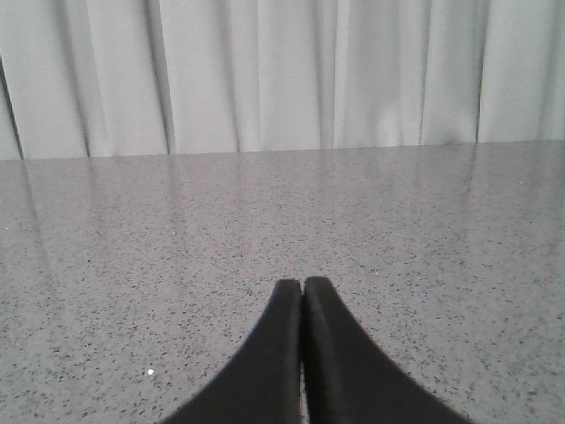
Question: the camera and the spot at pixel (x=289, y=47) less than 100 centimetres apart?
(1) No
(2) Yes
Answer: 2

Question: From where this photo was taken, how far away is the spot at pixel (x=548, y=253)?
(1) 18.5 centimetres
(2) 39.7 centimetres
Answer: 2

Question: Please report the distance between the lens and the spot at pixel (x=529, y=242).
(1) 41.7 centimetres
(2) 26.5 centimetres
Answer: 1

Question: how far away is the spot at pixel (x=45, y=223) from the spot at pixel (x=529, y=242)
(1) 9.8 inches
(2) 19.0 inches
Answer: 2

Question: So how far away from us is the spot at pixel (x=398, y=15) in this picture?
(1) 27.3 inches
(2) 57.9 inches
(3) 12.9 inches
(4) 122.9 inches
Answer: 1

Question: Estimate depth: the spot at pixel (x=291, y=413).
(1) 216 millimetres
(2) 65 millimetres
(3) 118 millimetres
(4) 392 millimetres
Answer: 2

